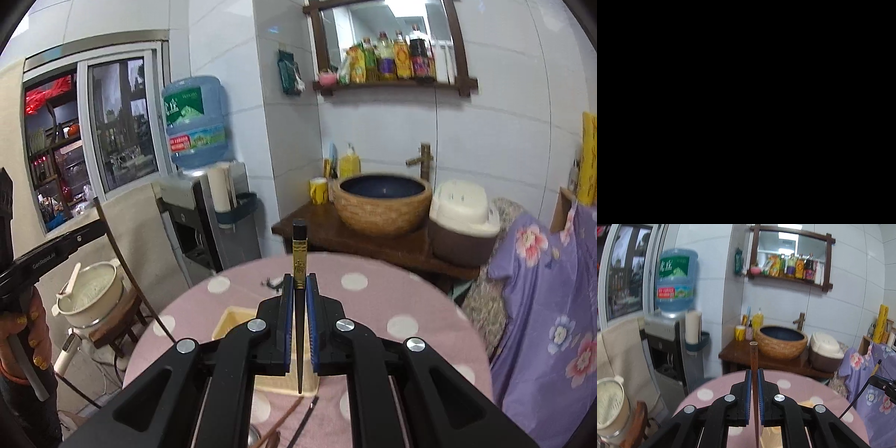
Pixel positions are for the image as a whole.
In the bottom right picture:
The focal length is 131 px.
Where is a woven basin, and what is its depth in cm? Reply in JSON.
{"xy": [782, 343], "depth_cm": 76.8}
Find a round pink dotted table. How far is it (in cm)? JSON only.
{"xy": [716, 386], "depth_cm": 55.2}
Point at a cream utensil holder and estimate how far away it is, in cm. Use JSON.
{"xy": [771, 441], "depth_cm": 26.2}
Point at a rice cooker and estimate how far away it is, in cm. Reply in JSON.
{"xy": [825, 354], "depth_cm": 67.7}
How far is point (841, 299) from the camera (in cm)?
96.4
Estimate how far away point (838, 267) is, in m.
0.867
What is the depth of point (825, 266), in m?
0.873
